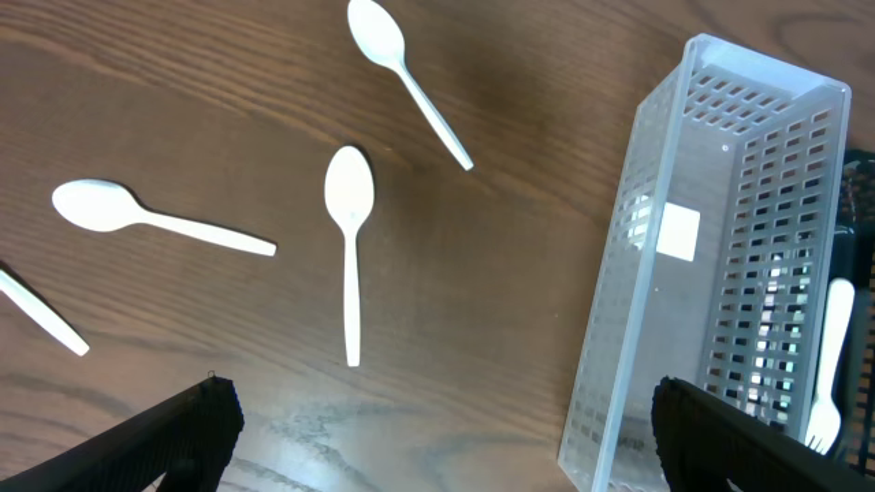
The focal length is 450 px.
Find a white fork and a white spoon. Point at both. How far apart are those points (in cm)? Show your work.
White fork: pixel (825, 418), depth ≈ 36.4 cm
White spoon: pixel (347, 176), depth ≈ 35.1 cm
Gap in the image plane ≈ 43.9 cm
Depth gap = 36.4 - 35.1 = 1.3 cm
Total distance = √(gap in the image plane² + depth gap²) = √(43.9² + 1.3²) = 43.9 cm
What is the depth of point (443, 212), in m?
0.363
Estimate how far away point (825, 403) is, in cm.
36.7
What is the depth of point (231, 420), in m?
0.094
